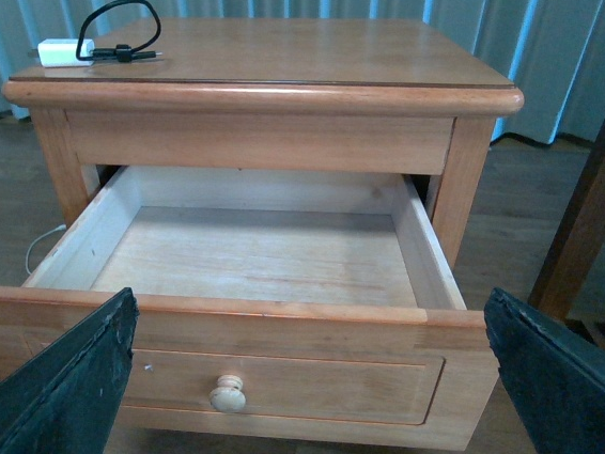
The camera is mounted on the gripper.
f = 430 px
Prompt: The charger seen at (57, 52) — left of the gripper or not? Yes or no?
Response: Yes

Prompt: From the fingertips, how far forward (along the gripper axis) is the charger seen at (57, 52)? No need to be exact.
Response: Approximately 15 in

